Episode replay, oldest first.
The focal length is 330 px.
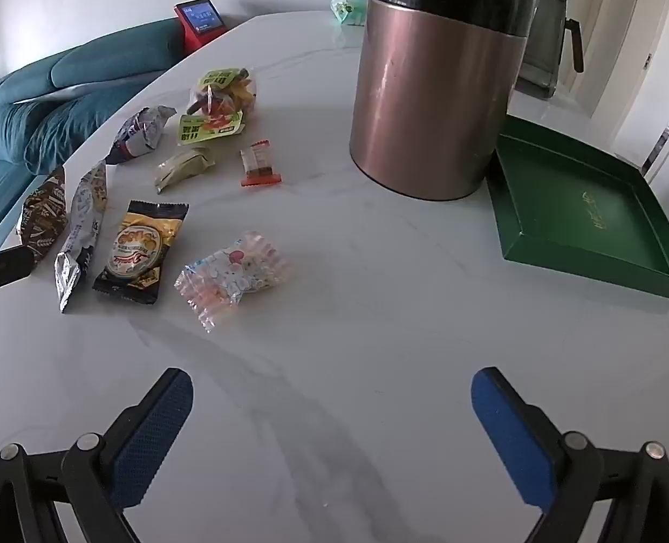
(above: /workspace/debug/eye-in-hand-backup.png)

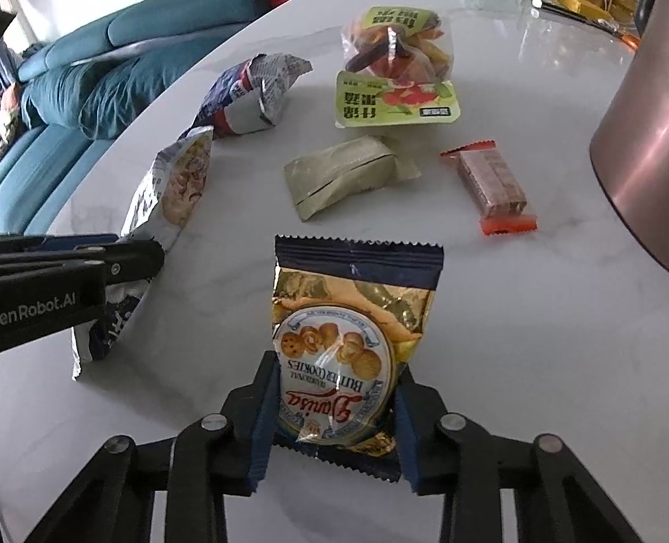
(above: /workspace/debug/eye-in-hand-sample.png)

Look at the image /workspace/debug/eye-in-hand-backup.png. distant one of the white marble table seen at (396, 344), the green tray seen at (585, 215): the green tray
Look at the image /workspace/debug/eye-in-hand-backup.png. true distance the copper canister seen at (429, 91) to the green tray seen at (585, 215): 244 millimeters
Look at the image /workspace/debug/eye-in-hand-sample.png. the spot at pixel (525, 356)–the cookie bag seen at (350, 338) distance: 82 millimeters
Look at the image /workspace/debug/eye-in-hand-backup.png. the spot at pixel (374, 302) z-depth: 232 millimeters
